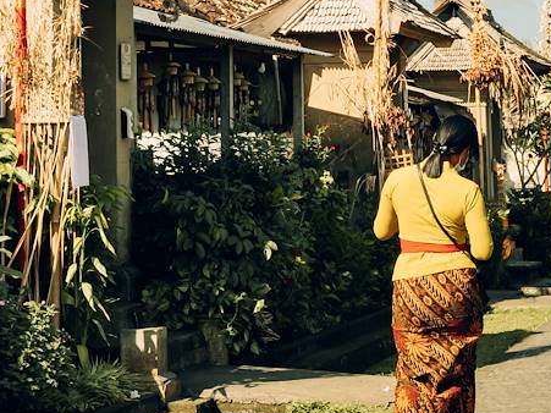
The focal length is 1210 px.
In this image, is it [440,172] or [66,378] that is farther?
[66,378]

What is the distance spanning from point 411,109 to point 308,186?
440 inches

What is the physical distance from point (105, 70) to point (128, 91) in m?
0.31

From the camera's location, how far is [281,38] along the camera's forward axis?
789 inches

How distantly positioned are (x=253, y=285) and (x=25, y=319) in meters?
3.21

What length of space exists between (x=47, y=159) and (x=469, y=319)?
12.7 feet

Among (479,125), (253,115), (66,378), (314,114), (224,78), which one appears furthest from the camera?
(479,125)

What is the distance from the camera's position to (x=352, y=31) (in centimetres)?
1960

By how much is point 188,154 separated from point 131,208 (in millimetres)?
791

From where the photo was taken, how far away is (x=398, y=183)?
6.88m

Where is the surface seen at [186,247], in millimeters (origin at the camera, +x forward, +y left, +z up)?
(11082, 816, -374)

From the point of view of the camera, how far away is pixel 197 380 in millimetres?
10256

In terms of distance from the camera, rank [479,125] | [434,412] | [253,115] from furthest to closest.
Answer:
[479,125] > [253,115] > [434,412]

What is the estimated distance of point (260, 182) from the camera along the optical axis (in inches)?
472

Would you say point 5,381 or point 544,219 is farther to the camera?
point 544,219

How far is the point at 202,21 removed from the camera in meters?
17.7

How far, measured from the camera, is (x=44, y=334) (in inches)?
328

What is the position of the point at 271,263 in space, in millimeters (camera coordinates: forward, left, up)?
(11624, 36, -542)

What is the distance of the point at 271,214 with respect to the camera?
11874mm

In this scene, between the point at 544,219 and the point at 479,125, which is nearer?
the point at 544,219

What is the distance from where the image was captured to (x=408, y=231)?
6.83 metres

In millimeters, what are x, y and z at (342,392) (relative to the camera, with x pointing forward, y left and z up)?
(9868, -541, -1503)

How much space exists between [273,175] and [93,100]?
1.91 metres
